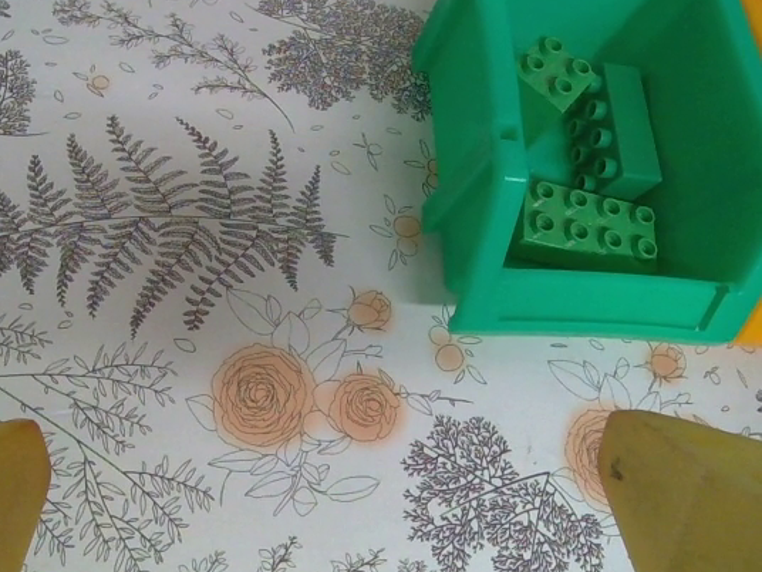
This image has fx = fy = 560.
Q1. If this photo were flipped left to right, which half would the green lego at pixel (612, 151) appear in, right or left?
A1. left

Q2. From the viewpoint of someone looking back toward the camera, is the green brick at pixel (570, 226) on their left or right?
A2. left

